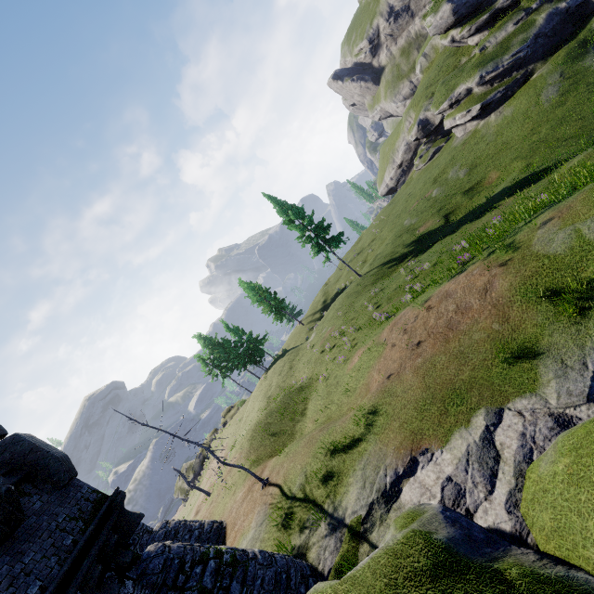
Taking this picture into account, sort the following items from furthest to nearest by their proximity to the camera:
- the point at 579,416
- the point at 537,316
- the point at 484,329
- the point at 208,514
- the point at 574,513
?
the point at 208,514 → the point at 484,329 → the point at 537,316 → the point at 579,416 → the point at 574,513

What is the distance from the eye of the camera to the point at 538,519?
637 centimetres

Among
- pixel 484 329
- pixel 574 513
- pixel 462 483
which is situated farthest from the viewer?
pixel 484 329

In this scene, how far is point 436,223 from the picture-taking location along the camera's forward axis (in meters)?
31.6

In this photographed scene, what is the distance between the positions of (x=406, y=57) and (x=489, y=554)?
76897 millimetres

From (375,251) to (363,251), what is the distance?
541cm

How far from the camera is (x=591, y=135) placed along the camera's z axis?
22.4 metres

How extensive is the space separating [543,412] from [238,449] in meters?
20.7

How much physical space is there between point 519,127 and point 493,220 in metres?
17.7

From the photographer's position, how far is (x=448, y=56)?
4353 centimetres

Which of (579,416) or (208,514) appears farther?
(208,514)

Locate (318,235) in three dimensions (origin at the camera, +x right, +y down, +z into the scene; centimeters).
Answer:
(255, -721, 3469)

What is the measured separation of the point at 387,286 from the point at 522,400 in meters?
16.9

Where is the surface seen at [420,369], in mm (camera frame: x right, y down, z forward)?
(5068, 2980, 12148)

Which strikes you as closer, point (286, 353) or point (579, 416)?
point (579, 416)

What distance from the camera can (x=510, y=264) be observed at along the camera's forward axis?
11.3m

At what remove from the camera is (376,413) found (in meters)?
12.4

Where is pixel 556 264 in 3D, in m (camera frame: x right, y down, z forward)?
(8.54, -1.05, 9.78)

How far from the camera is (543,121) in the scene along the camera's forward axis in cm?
2767

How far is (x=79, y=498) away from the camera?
7.81 metres

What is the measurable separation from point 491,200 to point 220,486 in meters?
31.6

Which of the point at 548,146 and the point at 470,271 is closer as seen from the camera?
the point at 470,271

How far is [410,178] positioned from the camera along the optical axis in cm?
5088
